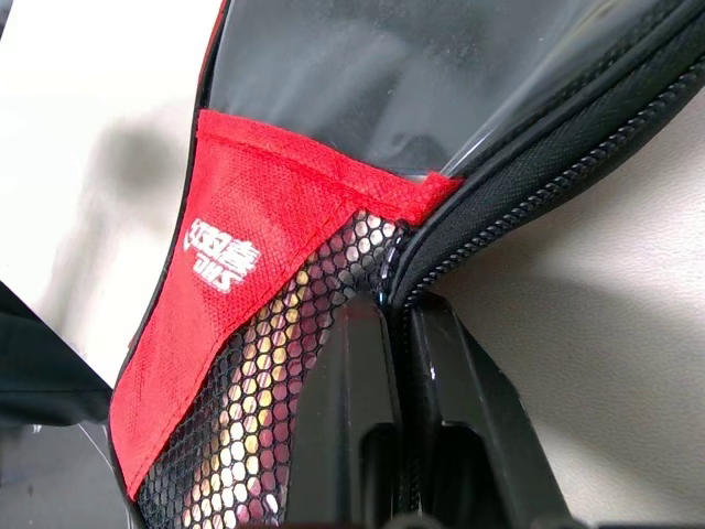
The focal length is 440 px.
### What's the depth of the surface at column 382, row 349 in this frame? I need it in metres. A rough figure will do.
About 0.07 m.

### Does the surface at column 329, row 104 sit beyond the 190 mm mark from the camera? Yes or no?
No

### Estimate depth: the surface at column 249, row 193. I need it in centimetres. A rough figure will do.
Somewhere near 12 cm.

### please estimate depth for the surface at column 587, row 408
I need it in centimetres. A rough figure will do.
9 cm or so.

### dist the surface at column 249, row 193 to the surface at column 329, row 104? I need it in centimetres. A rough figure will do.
About 3 cm, straight-line.

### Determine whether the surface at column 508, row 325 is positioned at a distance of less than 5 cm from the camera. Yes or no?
No

